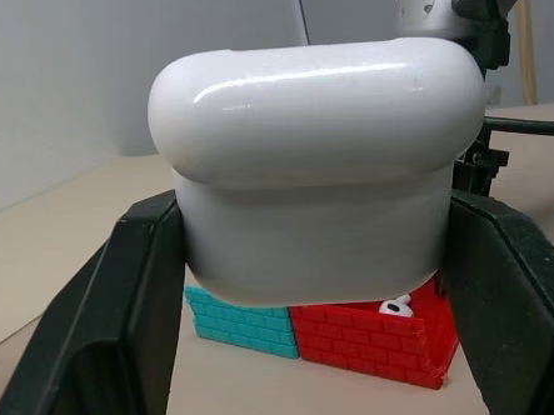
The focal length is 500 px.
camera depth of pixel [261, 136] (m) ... 0.071
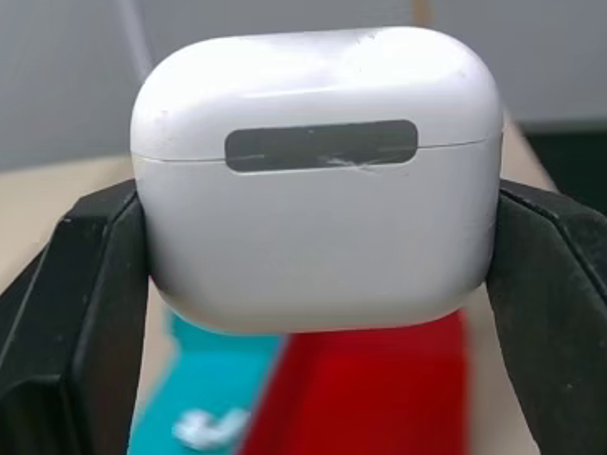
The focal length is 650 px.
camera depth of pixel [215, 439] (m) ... 0.271
